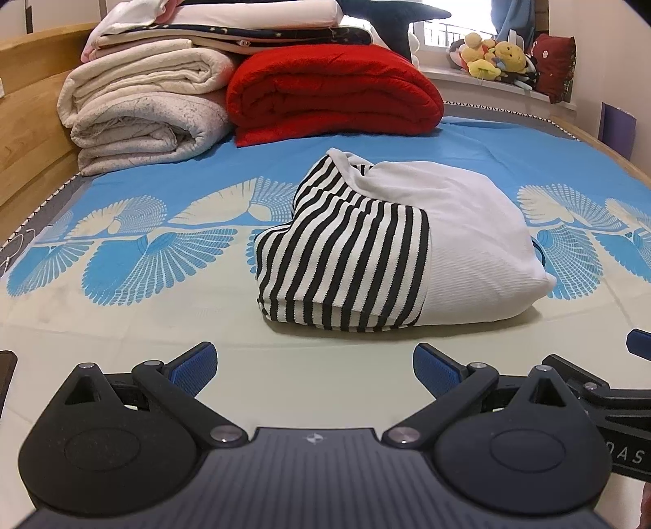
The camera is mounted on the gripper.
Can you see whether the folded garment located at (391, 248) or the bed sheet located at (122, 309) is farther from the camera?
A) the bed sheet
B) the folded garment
A) the bed sheet
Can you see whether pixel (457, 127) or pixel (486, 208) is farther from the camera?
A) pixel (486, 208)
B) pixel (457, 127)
B) pixel (457, 127)
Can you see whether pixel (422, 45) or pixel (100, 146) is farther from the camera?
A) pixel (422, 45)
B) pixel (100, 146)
A) pixel (422, 45)
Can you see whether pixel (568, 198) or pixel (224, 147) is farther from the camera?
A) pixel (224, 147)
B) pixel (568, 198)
A) pixel (224, 147)
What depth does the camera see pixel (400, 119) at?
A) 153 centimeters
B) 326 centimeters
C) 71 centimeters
C) 71 centimeters
